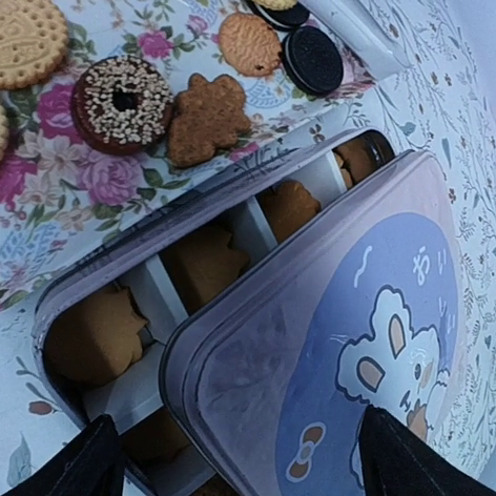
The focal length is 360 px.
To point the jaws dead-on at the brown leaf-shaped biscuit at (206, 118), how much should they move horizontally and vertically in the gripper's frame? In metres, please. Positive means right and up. [-0.015, +0.075]
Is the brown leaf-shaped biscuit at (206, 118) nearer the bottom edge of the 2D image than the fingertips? no
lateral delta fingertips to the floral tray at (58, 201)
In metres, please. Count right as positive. -0.075
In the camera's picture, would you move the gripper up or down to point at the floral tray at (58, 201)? up
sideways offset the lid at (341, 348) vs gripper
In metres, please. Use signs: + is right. +0.036
